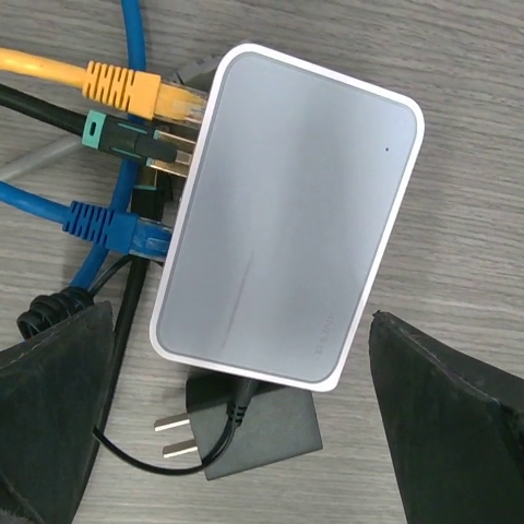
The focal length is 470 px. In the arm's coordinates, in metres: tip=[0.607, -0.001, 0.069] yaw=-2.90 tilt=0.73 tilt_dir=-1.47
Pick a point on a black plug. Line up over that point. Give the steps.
Black plug: pixel (278, 436)
Going straight down, the gripper lands at: (232, 309)
Error right in the picture ≈ 0.020 m
Error up in the picture ≈ -0.057 m
Picture right, in the arm's axes = (cos(yaw), sin(yaw)) = (cos(-2.90), sin(-2.90)) = (-0.971, -0.239)
Picture up, in the arm's axes = (-sin(yaw), cos(yaw)) = (0.239, -0.971)
Move = error right × picture right + error up × picture up = 0.020 × (-0.971, -0.239) + (-0.057) × (0.239, -0.971) = (-0.033, 0.051) m
Goal = tip + move = (0.607, -0.001) + (-0.033, 0.051) = (0.574, 0.050) m
Distance to move = √((-0.033)² + 0.051²) = 0.061 m
Lined up to begin with (within 0.02 m)? 0.061 ≥ 0.02, so no
